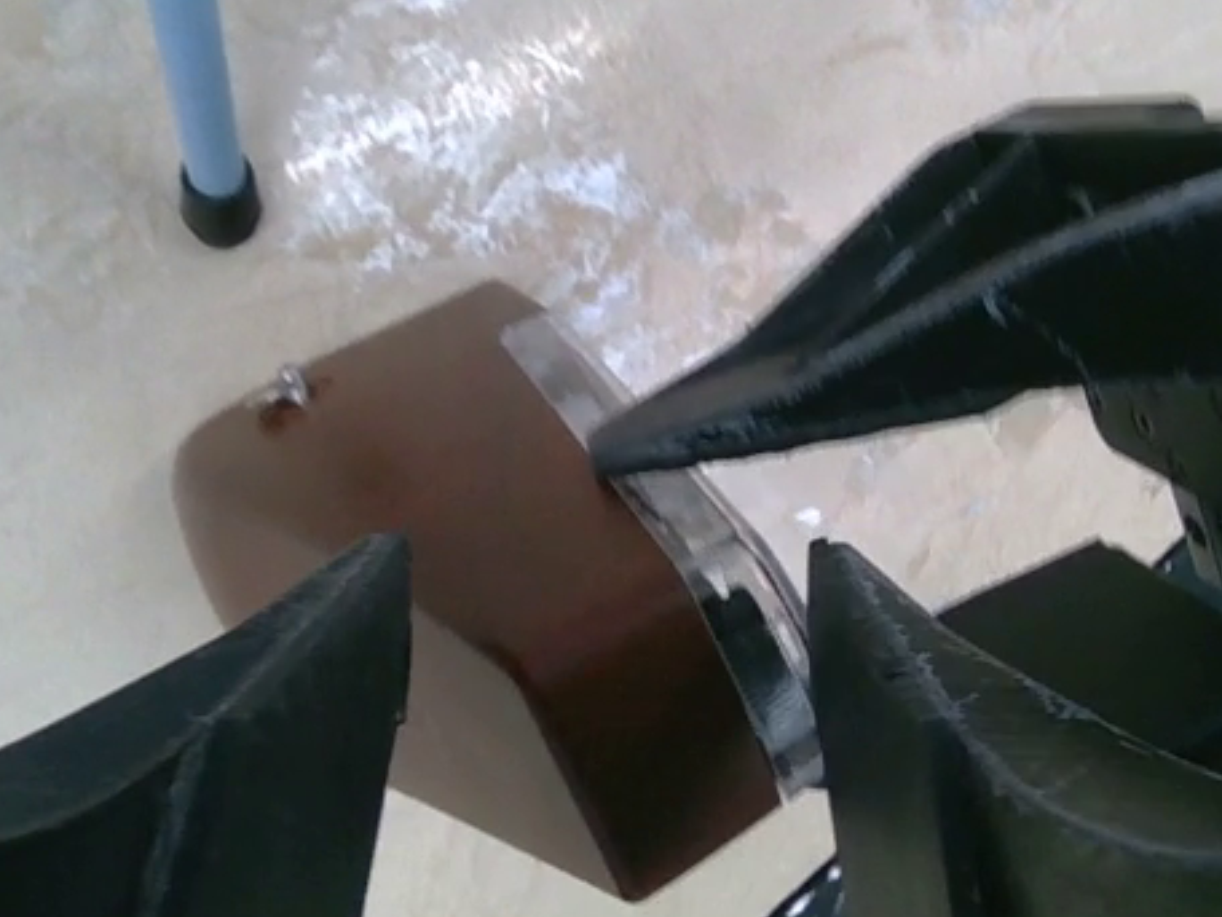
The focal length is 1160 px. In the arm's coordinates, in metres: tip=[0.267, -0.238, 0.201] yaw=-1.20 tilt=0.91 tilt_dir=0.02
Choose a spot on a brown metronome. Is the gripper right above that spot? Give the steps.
Brown metronome: at (604, 738)
Spot straight below the gripper: (575, 543)
Offset right in the picture ≈ -0.002 m
Offset up in the picture ≈ -0.022 m
Picture right, in the arm's axes = (cos(yaw), sin(yaw)) = (cos(-1.20), sin(-1.20)) = (0.362, -0.932)
Picture up, in the arm's axes = (-sin(yaw), cos(yaw)) = (0.932, 0.362)
Move = offset right * picture right + offset up * picture up = -0.002 * (0.362, -0.932) + (-0.022) * (0.932, 0.362) = (-0.021, -0.006) m
New position = tip + move = (0.267, -0.238) + (-0.021, -0.006) = (0.246, -0.244) m
Length of the move = sqrt((-0.021)^2 + (-0.006)^2) = 0.022 m
Lined up (within 0.02 m)? 0.022 >= 0.02, so no
